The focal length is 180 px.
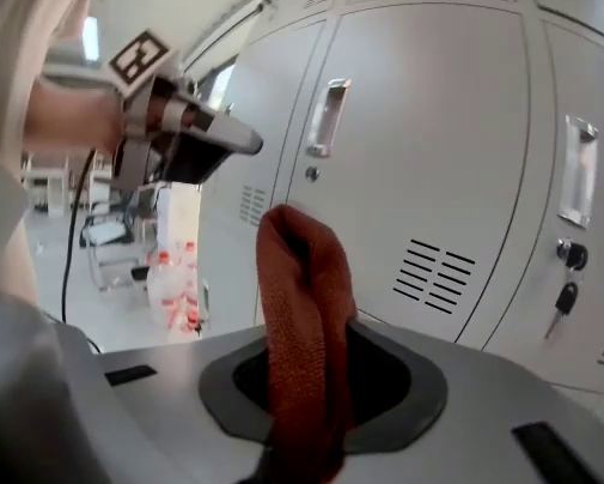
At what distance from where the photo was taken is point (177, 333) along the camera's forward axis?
0.643m

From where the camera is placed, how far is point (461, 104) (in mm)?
106

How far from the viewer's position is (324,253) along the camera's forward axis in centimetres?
9.9

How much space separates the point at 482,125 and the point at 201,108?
268mm

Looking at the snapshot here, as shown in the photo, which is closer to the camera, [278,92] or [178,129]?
[178,129]

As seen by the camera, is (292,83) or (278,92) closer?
(292,83)

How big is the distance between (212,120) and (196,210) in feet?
4.972

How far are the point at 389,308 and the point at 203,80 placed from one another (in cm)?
439.3

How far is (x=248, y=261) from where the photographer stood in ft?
1.102

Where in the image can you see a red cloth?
[303,339]

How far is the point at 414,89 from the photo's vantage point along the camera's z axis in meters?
0.131

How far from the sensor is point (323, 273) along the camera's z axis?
9.7 cm

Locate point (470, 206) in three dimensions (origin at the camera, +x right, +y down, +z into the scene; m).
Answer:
(0.152, -0.030, 0.120)

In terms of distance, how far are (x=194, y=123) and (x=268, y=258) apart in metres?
0.152

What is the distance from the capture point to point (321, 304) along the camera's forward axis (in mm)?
92

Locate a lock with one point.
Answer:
[563,248]

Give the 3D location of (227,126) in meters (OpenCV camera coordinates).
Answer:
(-0.077, -0.112, 0.155)

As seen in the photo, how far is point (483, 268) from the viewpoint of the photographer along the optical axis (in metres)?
0.118

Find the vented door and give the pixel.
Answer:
(445, 161)

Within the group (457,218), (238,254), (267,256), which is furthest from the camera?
(238,254)
